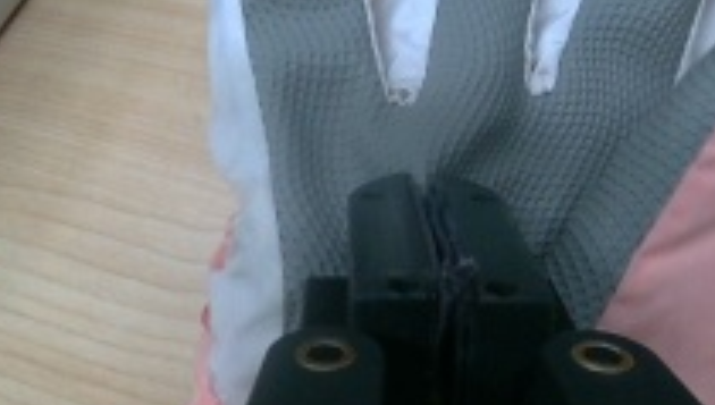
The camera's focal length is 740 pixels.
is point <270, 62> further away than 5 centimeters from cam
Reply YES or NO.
YES.
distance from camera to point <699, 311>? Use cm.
Point <699, 311> sits about 10.1 centimeters away.
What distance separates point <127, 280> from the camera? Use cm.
20.2 centimeters, roughly.
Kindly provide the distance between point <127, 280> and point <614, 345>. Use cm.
About 15.5 centimeters apart.
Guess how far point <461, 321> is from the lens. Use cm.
That's 7.9 centimeters.
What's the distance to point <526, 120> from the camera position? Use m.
Looks like 0.128 meters.
